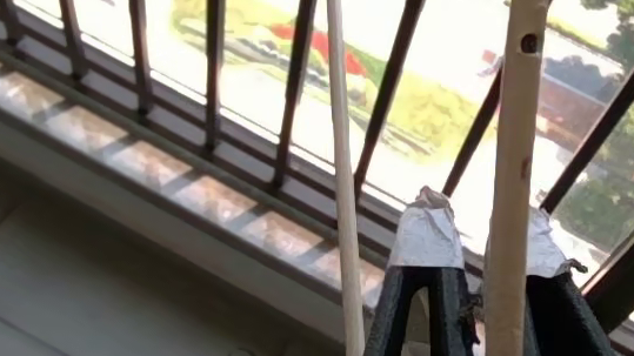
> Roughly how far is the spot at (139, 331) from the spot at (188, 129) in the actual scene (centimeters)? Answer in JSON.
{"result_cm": 40.1}
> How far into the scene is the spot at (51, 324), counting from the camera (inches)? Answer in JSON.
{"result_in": 56.0}
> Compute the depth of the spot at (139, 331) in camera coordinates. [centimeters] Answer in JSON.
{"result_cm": 142.7}
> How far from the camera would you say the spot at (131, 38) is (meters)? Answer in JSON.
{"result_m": 1.185}
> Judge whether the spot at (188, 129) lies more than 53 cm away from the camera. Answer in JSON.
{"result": true}
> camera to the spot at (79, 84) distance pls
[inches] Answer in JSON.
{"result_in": 52.1}
